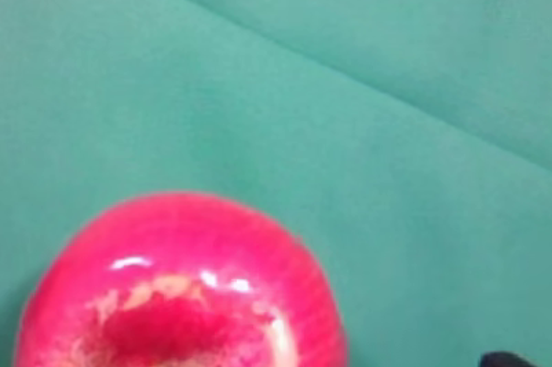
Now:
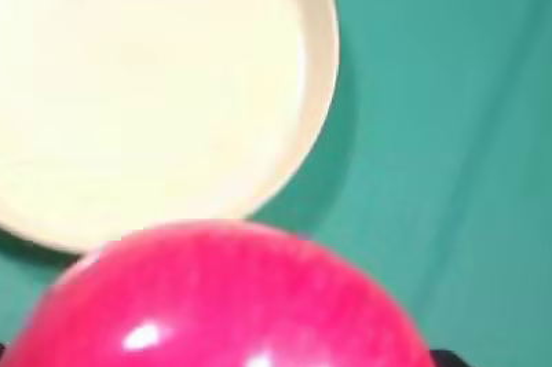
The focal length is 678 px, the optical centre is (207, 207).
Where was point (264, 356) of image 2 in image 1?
moved
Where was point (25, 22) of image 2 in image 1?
out of view
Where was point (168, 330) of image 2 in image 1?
moved
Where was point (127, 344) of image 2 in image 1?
moved
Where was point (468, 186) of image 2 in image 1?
out of view
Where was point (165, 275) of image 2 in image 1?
moved
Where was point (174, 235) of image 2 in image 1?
moved
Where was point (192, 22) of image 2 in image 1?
out of view
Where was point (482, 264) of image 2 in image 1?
out of view
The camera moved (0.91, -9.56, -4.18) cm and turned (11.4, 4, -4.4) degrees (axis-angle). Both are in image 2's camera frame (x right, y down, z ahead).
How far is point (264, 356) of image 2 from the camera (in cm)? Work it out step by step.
Match in image 1: it moved, so can't triangulate
Estimated depth ≈ 7.7 cm
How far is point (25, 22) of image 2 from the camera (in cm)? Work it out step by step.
Match in image 1: out of view, so can't triangulate
Estimated depth ≈ 27.3 cm
